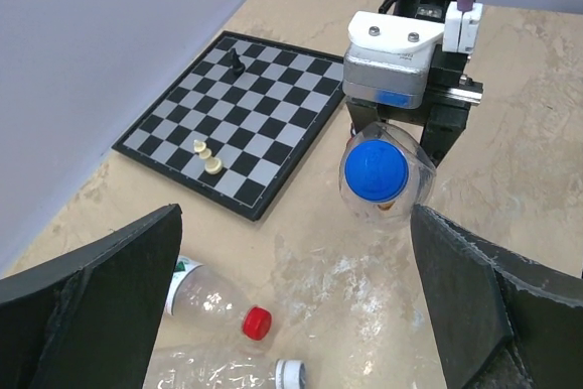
If you stood in front of the camera looking at it, would the bottle at [203, 298] be on your left? No
A lid slides in horizontally and hides the blue cap at [376, 171] only after hiding the bottle at [203, 298]. From which side of the image does it enter: right or left? Left
If each object's y is its pixel distance from the top edge of the image, which is farther from zero, the bottle at [203, 298] or the blue cap at [376, 171]? The bottle
Which would a lidar pulse from the camera bounce back from sooner: the bottle at [203, 298] or the blue cap at [376, 171]? The blue cap
